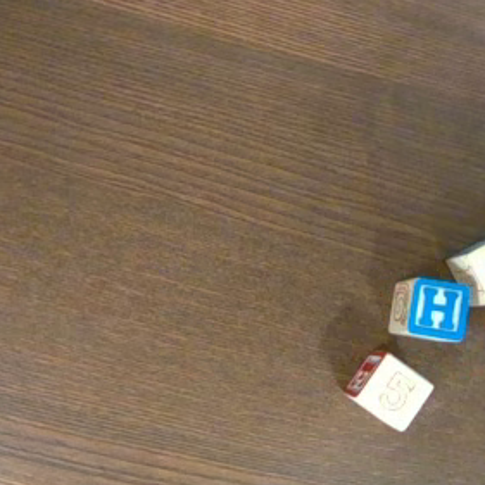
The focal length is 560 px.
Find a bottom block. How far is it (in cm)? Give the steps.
Pixel: (389, 389)
Edges: (359, 368), (418, 410)
Apparent size = √((418 - 359)² + (410 - 368)²) = 72 px
True size ≈ 3.7 cm
Distance = focal length × true size / apparent size = 560 × 3.7 / 72 = 28.8 cm
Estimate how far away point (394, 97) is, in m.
0.33
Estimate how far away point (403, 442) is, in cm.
32.1
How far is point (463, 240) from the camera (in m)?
0.33
